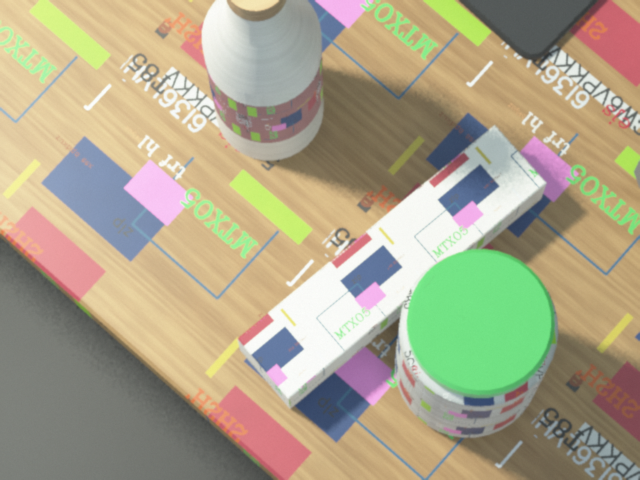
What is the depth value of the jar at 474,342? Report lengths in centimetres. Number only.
122
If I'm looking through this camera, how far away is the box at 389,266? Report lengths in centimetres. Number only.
133
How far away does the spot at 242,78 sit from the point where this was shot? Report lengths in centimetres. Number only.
124
